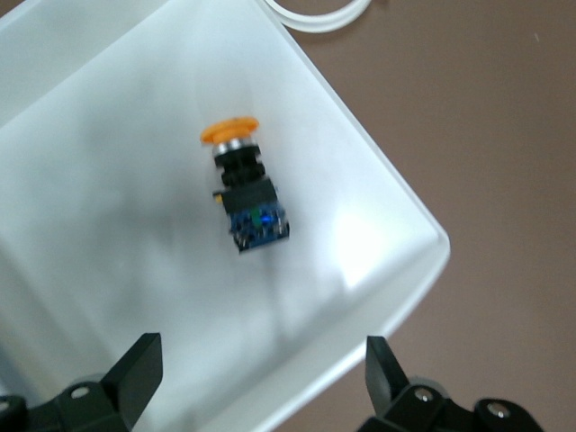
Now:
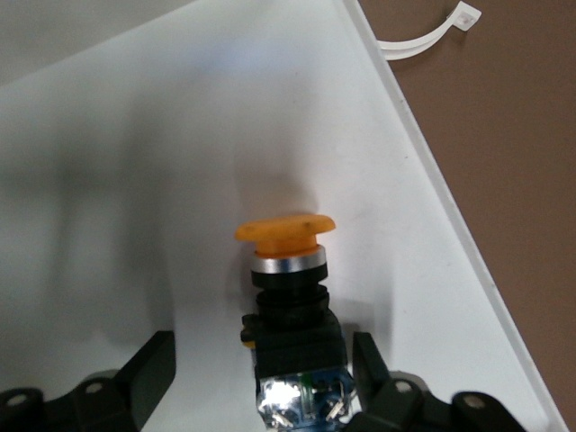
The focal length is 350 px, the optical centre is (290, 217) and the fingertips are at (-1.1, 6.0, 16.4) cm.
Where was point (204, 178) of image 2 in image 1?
[182, 113]
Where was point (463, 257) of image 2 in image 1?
[357, 134]
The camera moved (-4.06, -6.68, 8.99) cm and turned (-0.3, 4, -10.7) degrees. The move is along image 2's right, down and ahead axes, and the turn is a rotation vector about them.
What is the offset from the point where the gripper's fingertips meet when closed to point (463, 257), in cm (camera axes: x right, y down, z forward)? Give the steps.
Match in image 1: (357, 134)
Lens distortion: small
With the camera's turn undone = (357, 134) rotated by (0.3, -4, 10.7) degrees = (346, 145)
Parallax in x = 346 − 463 = -117 px
Pixels from centre = 346 − 290 = 56 px
Depth = (focal length × move right − pixels from centre × move ahead) / parallax = (350 × (-4.06) − 56 × 8.99) / (-117) = (-1421 − 503.44) / (-117) = -1924.44 / (-117) = 16.4 cm
Right of the camera = (x − centre x) × depth / focal length = (463 − 290) × 16.4 / 350 = 8.1 cm
Down from the camera = (y − centre y) × depth / focal length = (257 − 217) × 16.4 / 350 = 1.9 cm
Offset = (right, down, depth) − fingertips = (8.1, 1.9, 16.4) − (-1.1, 6.0, 16.4) = (9.2, -4.1, 0.0) cm
If I closed now, would that point be between the fingertips? no
